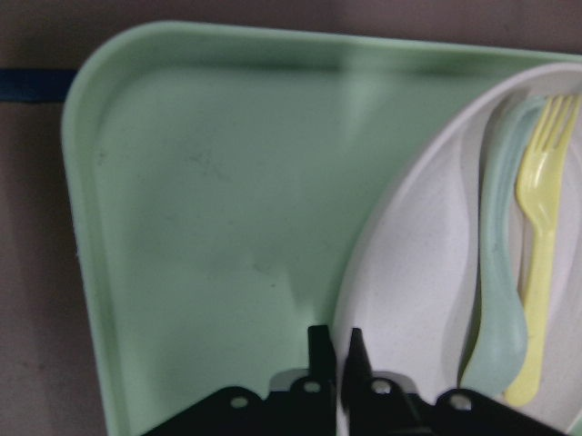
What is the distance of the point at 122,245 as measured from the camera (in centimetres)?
15.5

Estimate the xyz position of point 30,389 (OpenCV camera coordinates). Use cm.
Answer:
(-9.5, 6.1, 15.1)

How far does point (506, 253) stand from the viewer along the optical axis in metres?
0.197

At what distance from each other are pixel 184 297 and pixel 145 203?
4.1cm

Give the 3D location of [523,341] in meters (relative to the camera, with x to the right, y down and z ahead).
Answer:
(0.108, 0.060, 0.203)

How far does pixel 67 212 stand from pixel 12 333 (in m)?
0.046

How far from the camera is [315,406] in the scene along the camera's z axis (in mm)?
103

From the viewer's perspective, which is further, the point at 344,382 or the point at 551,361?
the point at 551,361

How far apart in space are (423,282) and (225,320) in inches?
3.40

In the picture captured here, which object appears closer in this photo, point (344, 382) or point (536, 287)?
point (344, 382)

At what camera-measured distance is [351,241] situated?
202 mm

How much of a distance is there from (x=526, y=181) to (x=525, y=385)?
10.4 centimetres

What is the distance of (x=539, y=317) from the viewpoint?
0.212 m

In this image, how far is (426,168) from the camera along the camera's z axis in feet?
0.551

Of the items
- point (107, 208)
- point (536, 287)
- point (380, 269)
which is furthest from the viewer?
point (536, 287)

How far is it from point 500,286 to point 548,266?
3.2 centimetres

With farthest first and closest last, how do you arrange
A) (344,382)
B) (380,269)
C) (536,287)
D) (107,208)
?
(536,287) → (380,269) → (107,208) → (344,382)

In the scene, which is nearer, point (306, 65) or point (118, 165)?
point (118, 165)

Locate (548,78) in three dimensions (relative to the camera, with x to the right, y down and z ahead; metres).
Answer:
(0.099, -0.055, 0.168)

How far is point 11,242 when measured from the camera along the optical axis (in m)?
0.139

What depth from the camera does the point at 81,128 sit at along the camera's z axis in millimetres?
138

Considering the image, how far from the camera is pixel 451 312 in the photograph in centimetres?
19.6

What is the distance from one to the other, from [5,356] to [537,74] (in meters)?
0.220
